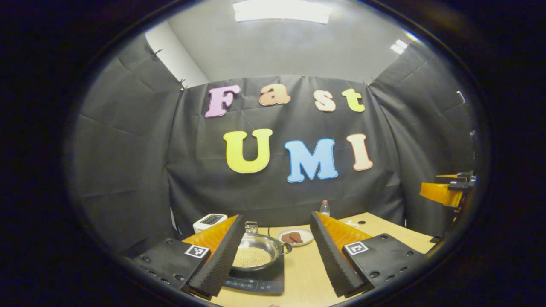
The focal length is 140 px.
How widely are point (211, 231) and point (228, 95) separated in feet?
4.038

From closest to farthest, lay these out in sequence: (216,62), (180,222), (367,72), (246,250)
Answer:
(246,250), (180,222), (367,72), (216,62)

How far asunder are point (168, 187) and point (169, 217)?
0.269 metres

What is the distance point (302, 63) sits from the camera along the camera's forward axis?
2.056 m

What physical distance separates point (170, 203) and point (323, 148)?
1278 millimetres

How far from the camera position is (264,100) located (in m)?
1.043

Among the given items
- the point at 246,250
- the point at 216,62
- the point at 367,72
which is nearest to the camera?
the point at 246,250

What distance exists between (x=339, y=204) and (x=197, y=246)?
3.232ft

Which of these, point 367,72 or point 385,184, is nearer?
point 385,184

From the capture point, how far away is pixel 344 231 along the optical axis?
0.278 ft

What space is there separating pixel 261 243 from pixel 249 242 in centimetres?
5.9

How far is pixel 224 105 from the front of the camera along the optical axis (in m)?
1.038

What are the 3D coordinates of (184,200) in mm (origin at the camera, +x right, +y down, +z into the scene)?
(-668, 385, 825)

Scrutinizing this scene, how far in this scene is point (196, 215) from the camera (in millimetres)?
820

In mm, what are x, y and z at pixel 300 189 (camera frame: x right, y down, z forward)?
(188, 262, 884)

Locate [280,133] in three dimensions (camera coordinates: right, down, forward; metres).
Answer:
(0.053, -0.183, 0.974)

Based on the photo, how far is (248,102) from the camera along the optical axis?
1035mm

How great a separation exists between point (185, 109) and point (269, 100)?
78.5 cm

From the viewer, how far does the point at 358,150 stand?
905mm

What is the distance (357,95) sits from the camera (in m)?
1.028

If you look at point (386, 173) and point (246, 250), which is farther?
point (386, 173)

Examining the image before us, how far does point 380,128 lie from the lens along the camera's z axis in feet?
2.977

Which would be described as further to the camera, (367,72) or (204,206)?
(367,72)
